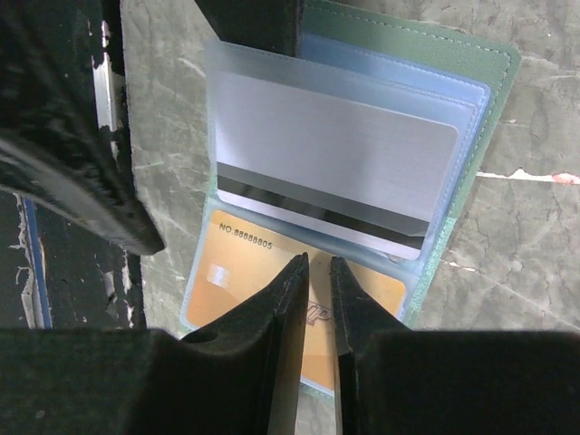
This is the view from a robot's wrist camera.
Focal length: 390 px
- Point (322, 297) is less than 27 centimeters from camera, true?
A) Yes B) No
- A)
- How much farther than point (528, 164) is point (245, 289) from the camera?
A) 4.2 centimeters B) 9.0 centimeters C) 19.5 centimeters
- A)
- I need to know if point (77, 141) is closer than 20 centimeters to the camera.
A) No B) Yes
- B)
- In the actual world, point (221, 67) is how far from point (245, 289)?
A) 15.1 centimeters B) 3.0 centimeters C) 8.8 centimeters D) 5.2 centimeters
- C)
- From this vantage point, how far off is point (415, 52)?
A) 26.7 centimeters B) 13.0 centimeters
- B)
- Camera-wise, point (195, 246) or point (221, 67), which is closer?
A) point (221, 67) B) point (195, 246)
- A)
